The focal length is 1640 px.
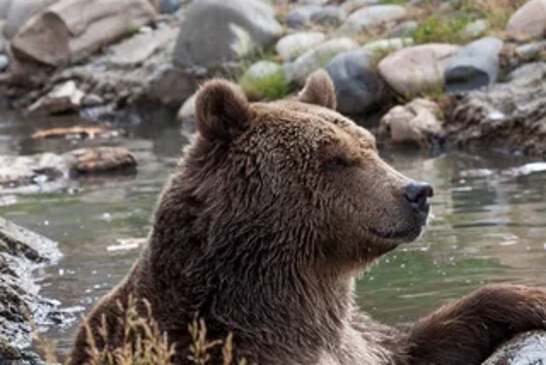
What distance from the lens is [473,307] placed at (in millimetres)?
6894

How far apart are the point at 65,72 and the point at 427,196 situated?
11939mm

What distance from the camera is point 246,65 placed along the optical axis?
15465 millimetres

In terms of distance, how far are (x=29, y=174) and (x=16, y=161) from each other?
342 millimetres

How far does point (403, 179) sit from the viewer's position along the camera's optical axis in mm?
6215

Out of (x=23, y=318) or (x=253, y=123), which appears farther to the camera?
(x=23, y=318)

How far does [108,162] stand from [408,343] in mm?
6499

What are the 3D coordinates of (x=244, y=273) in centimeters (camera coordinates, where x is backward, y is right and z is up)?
(-618, -11, -34)

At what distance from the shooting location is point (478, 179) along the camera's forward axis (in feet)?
38.8

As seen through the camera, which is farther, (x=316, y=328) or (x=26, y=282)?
(x=26, y=282)

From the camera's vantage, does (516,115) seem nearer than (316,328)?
No

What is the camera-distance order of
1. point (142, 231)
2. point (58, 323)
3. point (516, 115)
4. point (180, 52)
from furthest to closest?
point (180, 52) → point (516, 115) → point (142, 231) → point (58, 323)

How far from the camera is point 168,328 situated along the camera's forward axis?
6.06 m

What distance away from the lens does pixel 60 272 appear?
9.43 metres

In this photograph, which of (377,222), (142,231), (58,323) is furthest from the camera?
(142,231)

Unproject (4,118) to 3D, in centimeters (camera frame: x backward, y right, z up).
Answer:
(-1688, -274, 65)

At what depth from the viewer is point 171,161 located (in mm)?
13400

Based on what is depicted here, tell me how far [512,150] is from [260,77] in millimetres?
2810

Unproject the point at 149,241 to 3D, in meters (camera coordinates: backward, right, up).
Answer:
(-6.35, -0.48, -0.23)

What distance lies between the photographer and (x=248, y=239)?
20.2 feet

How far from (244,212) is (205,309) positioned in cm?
39

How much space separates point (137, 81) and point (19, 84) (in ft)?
6.09

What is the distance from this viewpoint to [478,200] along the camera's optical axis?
11.0 meters
